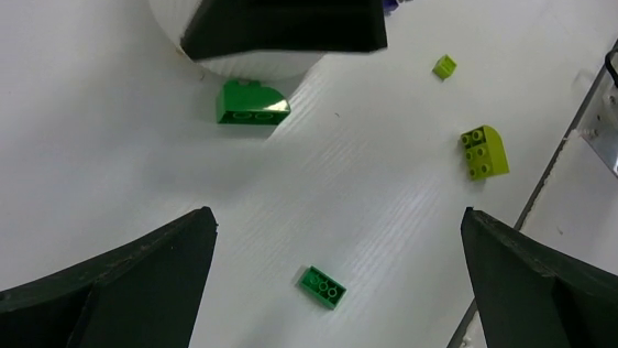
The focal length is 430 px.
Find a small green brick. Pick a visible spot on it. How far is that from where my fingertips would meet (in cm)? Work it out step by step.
Where the fingertips would meet: at (336, 220), depth ≈ 14.9 cm
Small green brick: at (316, 282), depth ≈ 31.5 cm
Ahead = object depth - fingertip depth = 31.5 - 14.9 = 16.6 cm
Right of the fingertips ≈ -2.2 cm
Down from the fingertips ≈ 6.6 cm
Straight-line distance = √(ahead² + right² + down²) = √(16.6² + (-2.2)² + 6.6²) = 18.0 cm
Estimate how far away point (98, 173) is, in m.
0.276
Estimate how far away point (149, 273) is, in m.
0.103
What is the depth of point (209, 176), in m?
0.306
